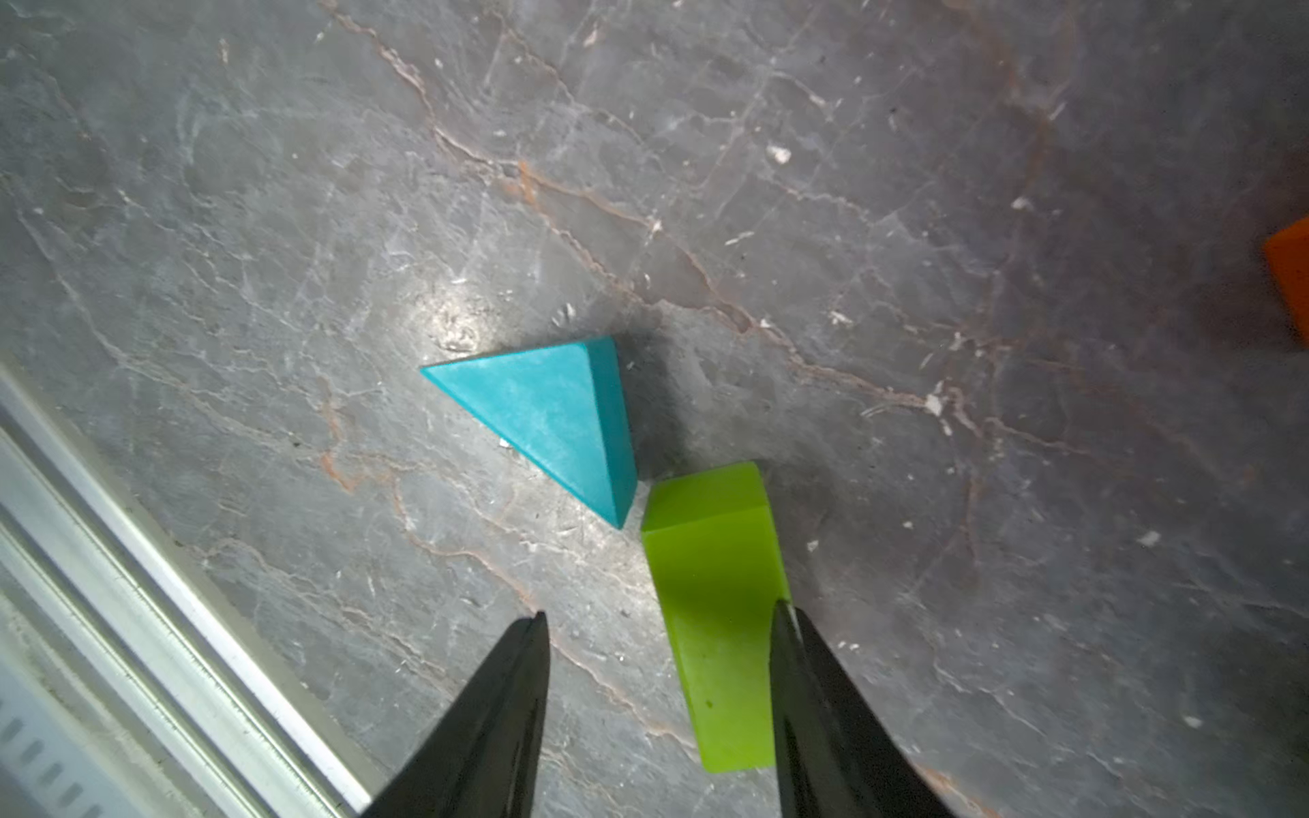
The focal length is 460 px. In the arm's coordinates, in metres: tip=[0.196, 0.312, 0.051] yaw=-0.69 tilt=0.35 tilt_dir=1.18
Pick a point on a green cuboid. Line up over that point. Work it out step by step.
Green cuboid: pixel (714, 609)
Spot straight below the gripper: (672, 628)
Offset right in the image ≈ 0.010 m
Offset up in the image ≈ 0.005 m
Image right, in the arm's axes = (cos(yaw), sin(yaw)) = (cos(-0.69), sin(-0.69)) = (0.771, -0.637)
Image up, in the arm's axes = (-sin(yaw), cos(yaw)) = (0.637, 0.771)
Move = offset right × image right + offset up × image up = 0.010 × (0.771, -0.637) + 0.005 × (0.637, 0.771) = (0.011, -0.003) m
Target = tip + move = (0.196, 0.312) + (0.011, -0.003) = (0.207, 0.309) m
Length of the move = √(0.011² + (-0.003)²) = 0.011 m
Lined up before moving (within 0.02 m)? 0.011 < 0.02, so yes
